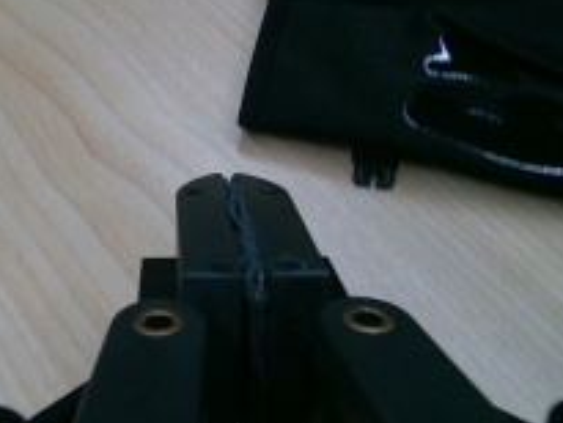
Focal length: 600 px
### Depth ordering question: the spot at pixel (553, 355) in front of the spot at pixel (311, 94) relative to the camera? Return a boolean.
True

### Taking depth into account, what's the distance between the spot at pixel (451, 336) and the spot at pixel (311, 94)? Measure in mm. Leave out the unit.
79

### Which sits further from the lens, the spot at pixel (451, 336) or the spot at pixel (276, 311)?
spot at pixel (451, 336)

### Which is nearer in depth, the spot at pixel (495, 212) or the spot at pixel (221, 284)?
spot at pixel (221, 284)

### distance from the spot at pixel (276, 311) to the spot at pixel (553, 355)? Measure in mm. Leave out the unit.
112

